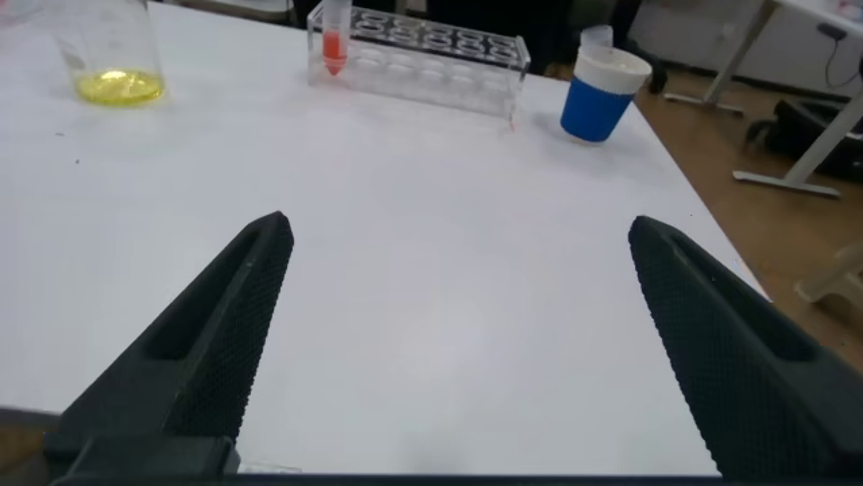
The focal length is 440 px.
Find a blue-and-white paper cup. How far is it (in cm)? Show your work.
Location: (612, 72)
Edges: (593, 143), (617, 50)
Size in pixels = √((617 − 593)² + (143 − 50)²) = 96 px
True size ≈ 10.2 cm
Depth = focal length × true size ÷ size in pixels = 440 × 10.2 ÷ 96 = 46.8 cm
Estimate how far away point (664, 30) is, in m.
3.18
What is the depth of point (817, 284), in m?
1.47
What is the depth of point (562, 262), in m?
0.35
